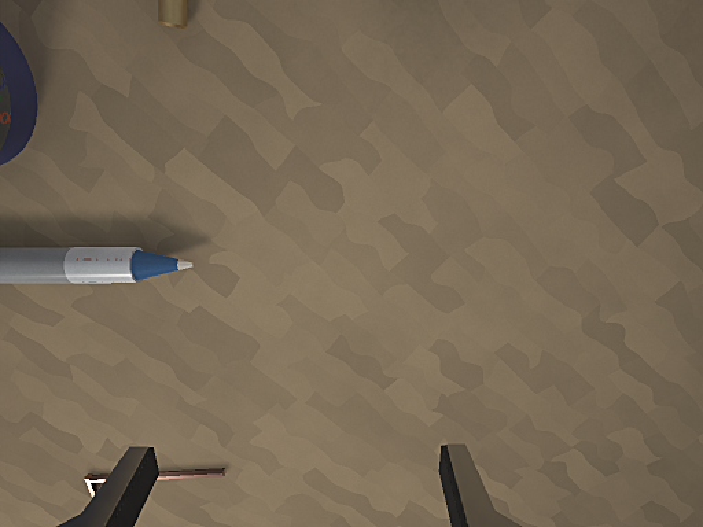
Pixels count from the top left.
Farther one, the spot at pixel x=2, y=328 or the marker near x=83, y=265?
the spot at pixel x=2, y=328

Farther one, the spot at pixel x=497, y=427 or the spot at pixel x=19, y=251?
the spot at pixel x=497, y=427

How far does the camera sit from the spot at pixel x=512, y=468? Use mm.
248 mm

How far does the camera sit from the hex key near x=164, y=475? Use mm.
246 mm

How far is the hex key near x=164, y=475 away from the marker near x=83, y=265? Use mm.
131 mm

For this image, determine the depth of the spot at pixel x=359, y=498. Use mm.
257 mm

What's the range from the camera to the spot at pixel x=121, y=412? Use mm.
232 mm

what depth is the spot at pixel x=120, y=434 at
Use mm.
238 mm

